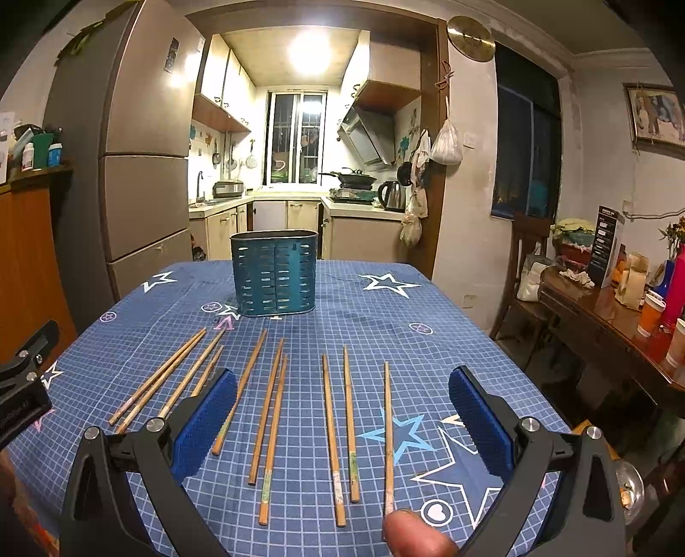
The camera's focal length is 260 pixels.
What's the camera depth reading for the tablecloth at <385, 317>?
18.7 in
Could you tell me how far apart the teal holder at <274, 274> and pixel <209, 460> really are?
12.3 in
Depth estimate for pixel <296, 126>, please.
117.2 in
Estimate the true distance between pixel <182, 418> and pixel <456, 461>.
9.7 in
